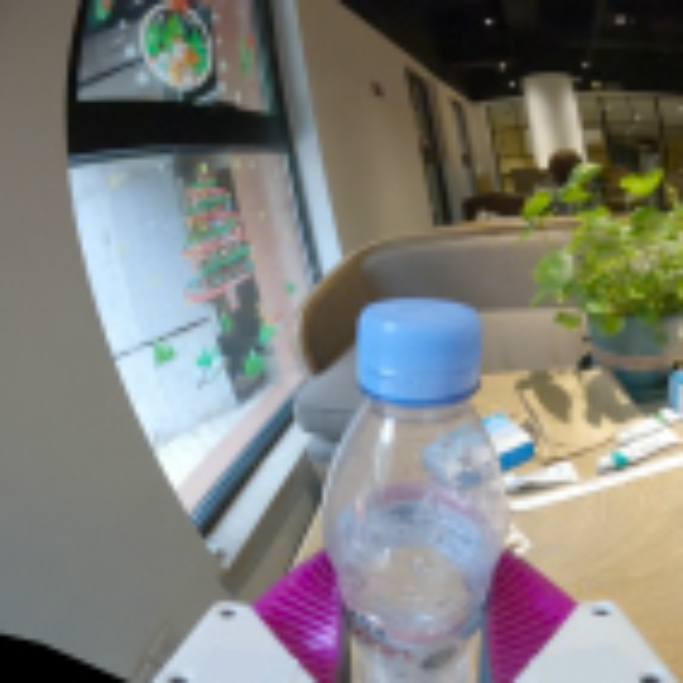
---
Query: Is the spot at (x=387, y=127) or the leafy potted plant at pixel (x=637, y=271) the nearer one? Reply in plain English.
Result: Checking the spot at (x=387, y=127) against the leafy potted plant at pixel (x=637, y=271), the one with less depth is the leafy potted plant at pixel (x=637, y=271).
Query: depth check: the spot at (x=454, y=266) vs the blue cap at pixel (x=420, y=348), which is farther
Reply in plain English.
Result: Between the spot at (x=454, y=266) and the blue cap at pixel (x=420, y=348), the object deeper in the scene is the spot at (x=454, y=266).
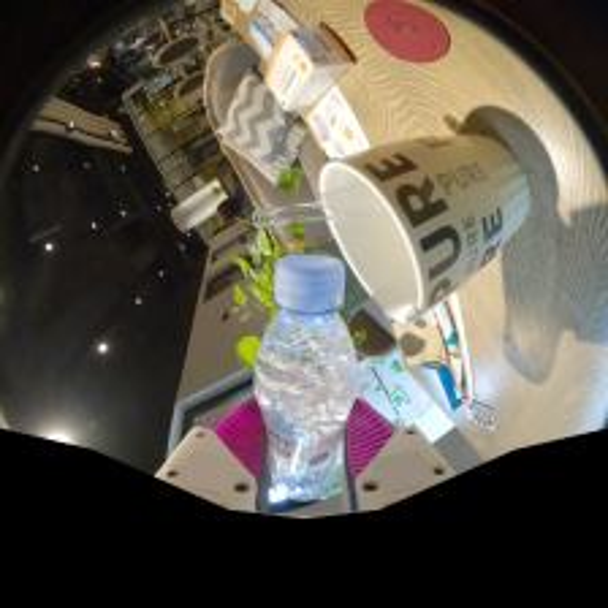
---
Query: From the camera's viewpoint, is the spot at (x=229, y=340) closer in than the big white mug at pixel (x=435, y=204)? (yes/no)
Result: No
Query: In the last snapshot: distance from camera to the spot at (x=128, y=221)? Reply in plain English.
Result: The camera's distance to the spot at (x=128, y=221) comes out to 313.8 cm.
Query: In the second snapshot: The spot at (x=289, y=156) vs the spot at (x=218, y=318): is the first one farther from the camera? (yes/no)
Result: No
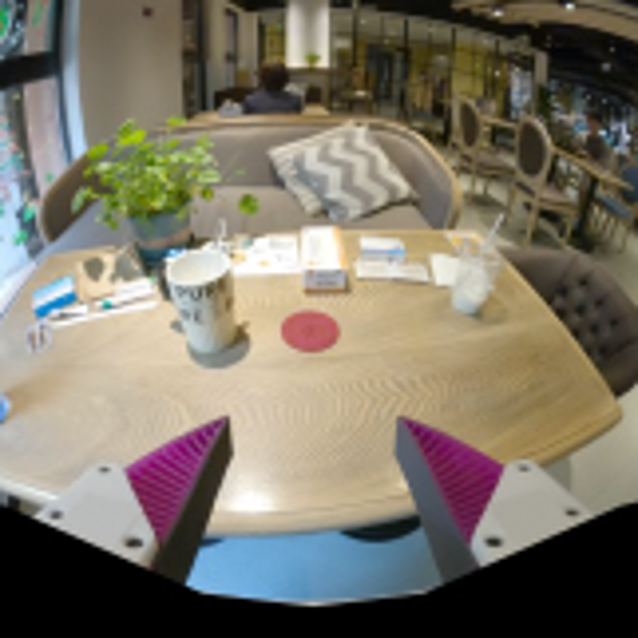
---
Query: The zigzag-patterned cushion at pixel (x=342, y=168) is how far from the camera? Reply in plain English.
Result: From the viewpoint of this photo, the zigzag-patterned cushion at pixel (x=342, y=168) is 133.7 cm away.
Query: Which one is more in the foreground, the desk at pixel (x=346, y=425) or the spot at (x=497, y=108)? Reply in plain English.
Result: Between the desk at pixel (x=346, y=425) and the spot at (x=497, y=108), the lens is nearest to the desk at pixel (x=346, y=425).
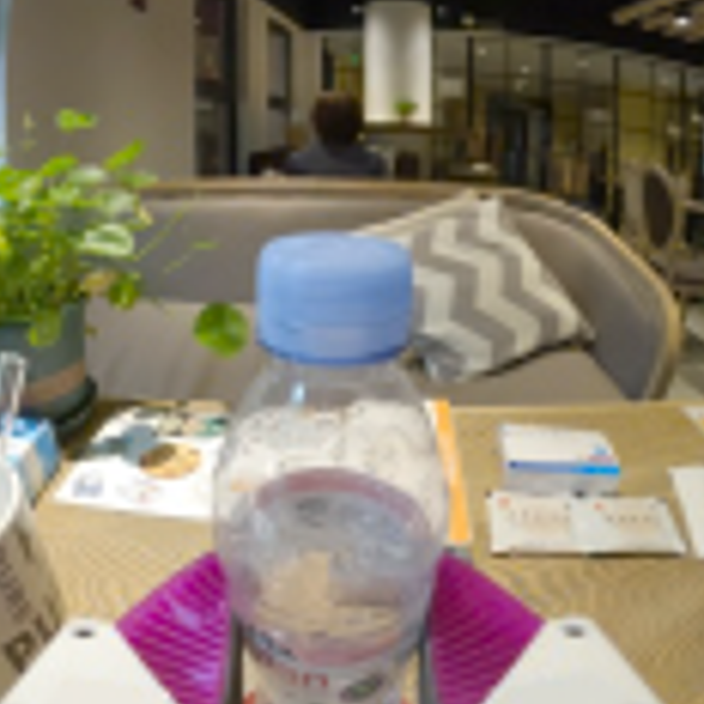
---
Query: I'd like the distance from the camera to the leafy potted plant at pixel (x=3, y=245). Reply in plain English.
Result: The leafy potted plant at pixel (x=3, y=245) lies at roughly 31.3 cm from the camera.
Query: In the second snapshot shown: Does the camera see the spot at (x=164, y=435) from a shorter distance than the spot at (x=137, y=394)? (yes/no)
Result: Yes
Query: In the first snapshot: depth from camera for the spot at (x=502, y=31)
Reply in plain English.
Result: The camera is separated from the spot at (x=502, y=31) by 356.8 cm.
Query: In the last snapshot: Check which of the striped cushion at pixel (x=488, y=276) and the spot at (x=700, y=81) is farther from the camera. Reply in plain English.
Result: Measured from the camera, the farther of the striped cushion at pixel (x=488, y=276) and the spot at (x=700, y=81) is the spot at (x=700, y=81).
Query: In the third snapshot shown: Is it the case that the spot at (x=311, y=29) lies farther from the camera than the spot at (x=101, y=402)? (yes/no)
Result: Yes
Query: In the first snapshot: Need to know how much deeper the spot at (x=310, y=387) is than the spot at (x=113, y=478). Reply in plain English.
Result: Seen from the camera, the spot at (x=310, y=387) lies further off than the spot at (x=113, y=478) by about 55.8 cm.
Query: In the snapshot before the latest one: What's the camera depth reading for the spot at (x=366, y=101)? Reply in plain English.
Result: Along the camera's viewing axis, the spot at (x=366, y=101) is 442.7 cm out.
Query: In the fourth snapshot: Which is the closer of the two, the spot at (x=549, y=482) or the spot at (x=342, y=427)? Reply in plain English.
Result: Comparing how far the spot at (x=549, y=482) and the spot at (x=342, y=427) are from the camera, the nearer is the spot at (x=342, y=427).
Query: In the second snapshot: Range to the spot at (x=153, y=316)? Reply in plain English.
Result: From the lens, the spot at (x=153, y=316) is about 288.6 cm away.
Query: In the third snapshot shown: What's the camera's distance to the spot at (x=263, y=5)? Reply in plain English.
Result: From where the picture was taken, the spot at (x=263, y=5) is about 405.0 cm away.
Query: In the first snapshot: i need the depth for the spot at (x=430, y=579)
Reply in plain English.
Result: From the look of it, the spot at (x=430, y=579) is 8.9 cm from the camera.
